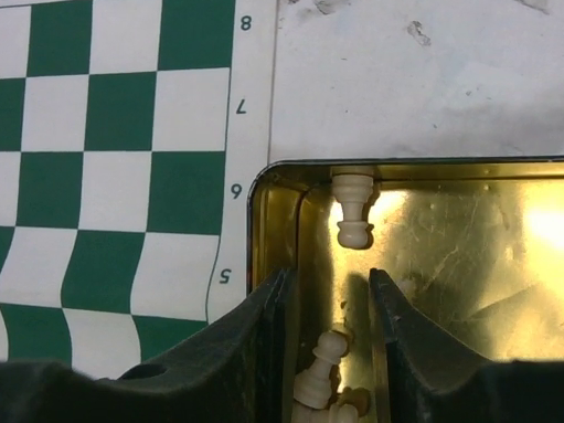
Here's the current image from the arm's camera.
How far does the camera sit from the spot at pixel [525, 341]?
Options: 11 centimeters | 17 centimeters
-> 17 centimeters
From the camera, how far is the spot at pixel [35, 180]?
Options: 46 centimeters | 25 centimeters
-> 25 centimeters
what is distance between the spot at pixel [525, 341] and the spot at pixel [317, 135]
Options: 6 centimeters | 49 centimeters | 24 centimeters | 12 centimeters
-> 12 centimeters
Estimate the real-world distance between the spot at pixel [159, 176] and the spot at pixel [124, 310].
Options: 6 centimeters | 10 centimeters
-> 6 centimeters
Is the camera more than 9 centimeters away from the spot at pixel [317, 135]?
Options: Yes | No
-> Yes
